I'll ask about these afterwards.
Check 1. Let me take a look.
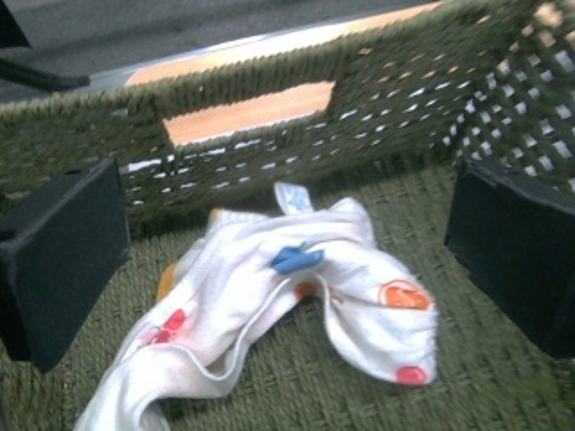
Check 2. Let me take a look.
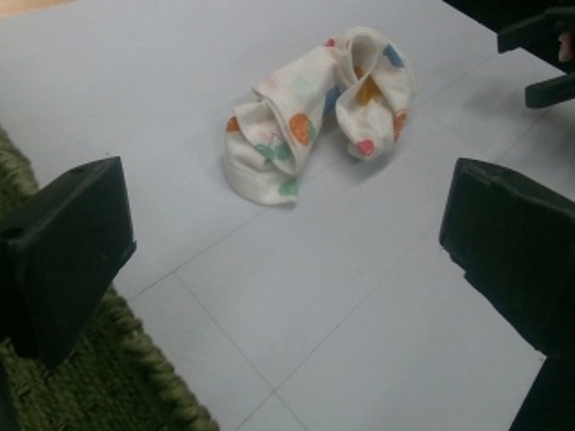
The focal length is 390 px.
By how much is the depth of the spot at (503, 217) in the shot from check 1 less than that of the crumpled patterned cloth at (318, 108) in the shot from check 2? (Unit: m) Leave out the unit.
0.221
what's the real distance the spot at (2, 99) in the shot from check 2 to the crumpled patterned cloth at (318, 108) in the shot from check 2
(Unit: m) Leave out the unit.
0.241
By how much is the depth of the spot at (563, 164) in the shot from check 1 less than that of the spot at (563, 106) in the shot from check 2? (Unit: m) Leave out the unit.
0.298
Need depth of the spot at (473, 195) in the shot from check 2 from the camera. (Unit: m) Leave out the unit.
0.091
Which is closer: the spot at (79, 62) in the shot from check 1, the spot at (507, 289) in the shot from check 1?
spot at (507, 289) in the shot from check 1
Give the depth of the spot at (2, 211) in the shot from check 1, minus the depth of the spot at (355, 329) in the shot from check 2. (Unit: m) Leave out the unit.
-0.069
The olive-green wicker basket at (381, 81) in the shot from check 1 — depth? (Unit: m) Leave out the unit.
0.189
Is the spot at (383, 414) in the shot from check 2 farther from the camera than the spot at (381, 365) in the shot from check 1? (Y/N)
Y
